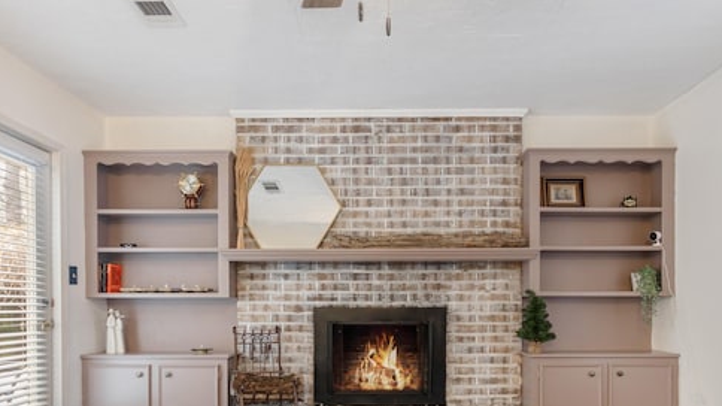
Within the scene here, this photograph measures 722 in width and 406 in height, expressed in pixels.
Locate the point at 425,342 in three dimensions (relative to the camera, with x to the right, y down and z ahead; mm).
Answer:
(472, 1012, 4487)

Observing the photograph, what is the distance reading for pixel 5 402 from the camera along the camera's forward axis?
344 cm

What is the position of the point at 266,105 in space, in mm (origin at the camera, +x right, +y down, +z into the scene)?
(-680, -702, 4471)

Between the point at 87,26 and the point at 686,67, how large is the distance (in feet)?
10.8

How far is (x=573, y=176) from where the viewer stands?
4.68 meters

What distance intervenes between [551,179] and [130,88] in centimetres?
304

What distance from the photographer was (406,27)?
3.03 metres

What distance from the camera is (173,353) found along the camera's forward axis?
4587 mm

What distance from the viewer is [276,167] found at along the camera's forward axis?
4.63 metres

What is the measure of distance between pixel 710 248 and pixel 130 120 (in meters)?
4.16

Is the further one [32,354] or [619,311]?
[619,311]

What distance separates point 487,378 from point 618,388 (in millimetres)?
889

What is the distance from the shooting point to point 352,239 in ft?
14.8

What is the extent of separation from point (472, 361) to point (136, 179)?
2.87 metres

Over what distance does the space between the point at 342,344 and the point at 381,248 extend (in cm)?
79

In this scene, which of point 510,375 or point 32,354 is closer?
point 32,354

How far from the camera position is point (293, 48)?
3.33 metres

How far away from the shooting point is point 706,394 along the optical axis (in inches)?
150

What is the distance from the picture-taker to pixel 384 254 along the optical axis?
428 centimetres

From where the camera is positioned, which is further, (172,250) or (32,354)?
(172,250)

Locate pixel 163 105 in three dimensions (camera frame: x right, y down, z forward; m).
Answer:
(-1.42, -0.70, 4.47)
